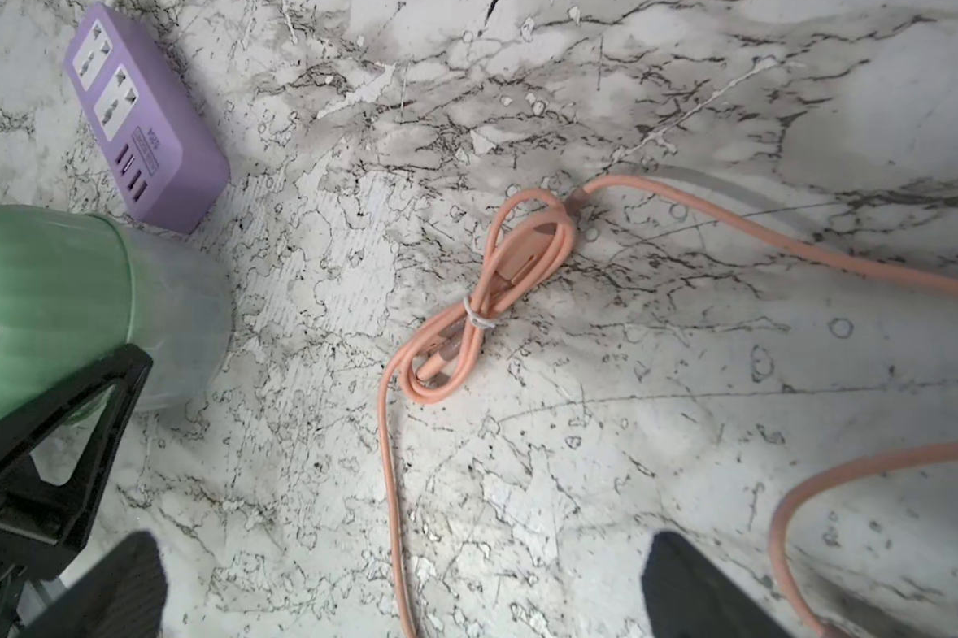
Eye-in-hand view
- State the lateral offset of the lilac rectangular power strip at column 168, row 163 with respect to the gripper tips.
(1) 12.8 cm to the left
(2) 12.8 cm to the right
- 1
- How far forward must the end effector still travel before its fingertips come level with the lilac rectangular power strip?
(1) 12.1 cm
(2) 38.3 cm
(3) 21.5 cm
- 3
